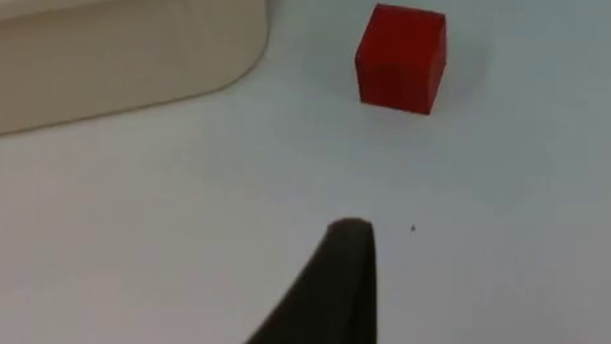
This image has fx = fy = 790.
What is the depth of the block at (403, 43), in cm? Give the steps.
Physical size: about 6.8 cm
Endpoints: (391, 107), (410, 9)
Size in the image = sqrt((410 - 391)^2 + (107 - 9)^2) = 100 px
Depth = focal length * physical size / size in the image = 790 * 6.8 / 100 = 53.7 cm
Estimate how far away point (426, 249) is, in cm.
47.1
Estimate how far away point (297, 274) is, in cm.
46.4
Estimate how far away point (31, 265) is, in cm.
47.5
